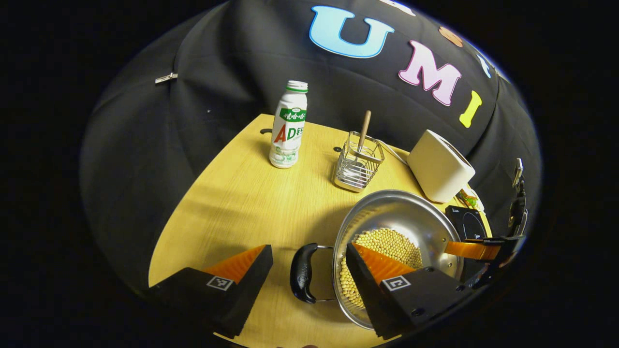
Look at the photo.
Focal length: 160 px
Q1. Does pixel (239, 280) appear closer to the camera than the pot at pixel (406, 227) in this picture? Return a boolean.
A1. True

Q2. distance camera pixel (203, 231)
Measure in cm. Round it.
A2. 18 cm.

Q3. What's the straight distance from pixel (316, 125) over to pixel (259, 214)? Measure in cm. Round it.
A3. 45 cm.

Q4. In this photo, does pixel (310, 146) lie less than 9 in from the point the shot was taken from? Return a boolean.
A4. False

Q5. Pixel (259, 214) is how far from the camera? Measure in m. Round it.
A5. 0.23 m.

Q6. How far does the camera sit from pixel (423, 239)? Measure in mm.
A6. 239 mm.

